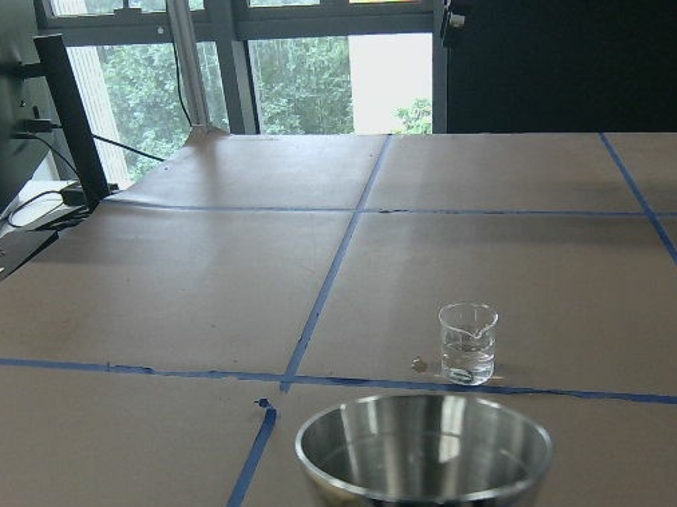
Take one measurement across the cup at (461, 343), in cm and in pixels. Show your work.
Actual size ≈ 4.5 cm
Opposite edges: (442, 343), (494, 343)
Size in pixels = 494 - 442 = 52 px
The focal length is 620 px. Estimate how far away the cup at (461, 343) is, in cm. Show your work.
Depth = focal length · actual size / size in pixels = 620 · 4.5 / 52 = 53.7 cm
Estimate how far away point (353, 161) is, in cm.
110.0
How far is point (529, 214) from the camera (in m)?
0.858
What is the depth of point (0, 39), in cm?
87.3
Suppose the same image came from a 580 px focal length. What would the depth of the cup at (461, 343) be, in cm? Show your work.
Depth = focal length · actual size / size in pixels = 580 · 4.5 / 52 = 50.2 cm
